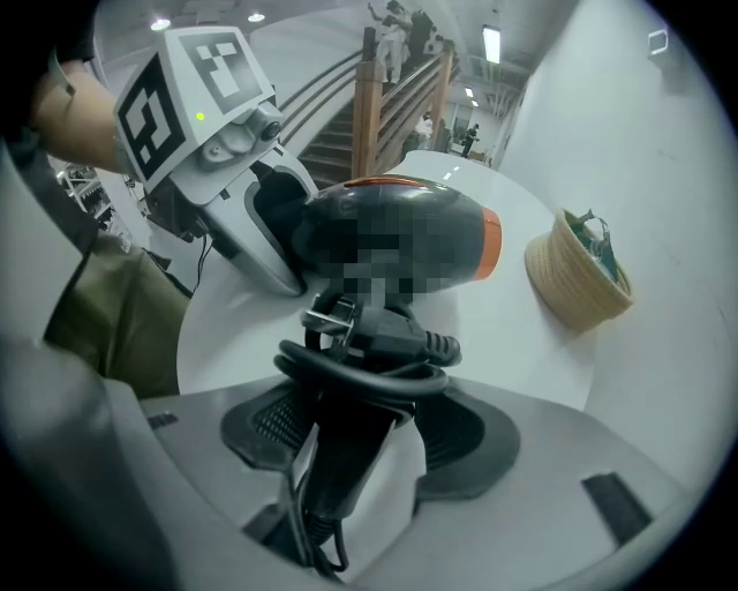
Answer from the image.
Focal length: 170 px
**Would the surface at column 461, row 180 be more than 1000 mm from the camera in this shot?**
No

**Let me know the depth of the surface at column 437, row 356.**
Approximately 91 mm

**Which is the far one, the surface at column 525, row 330 or the handle located at column 346, row 440?**
The surface at column 525, row 330

**Camera-to-surface at column 388, row 395 range?**
Approximately 63 mm

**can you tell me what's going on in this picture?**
a gripper is holding a black and orange hair dryer with its cord wrapped up over a round white table, with a second gripper, a woven basket and a staircase with people in view.

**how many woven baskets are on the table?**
just one

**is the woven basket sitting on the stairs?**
no, it's on the white table.

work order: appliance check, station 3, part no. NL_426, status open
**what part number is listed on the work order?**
NL_426

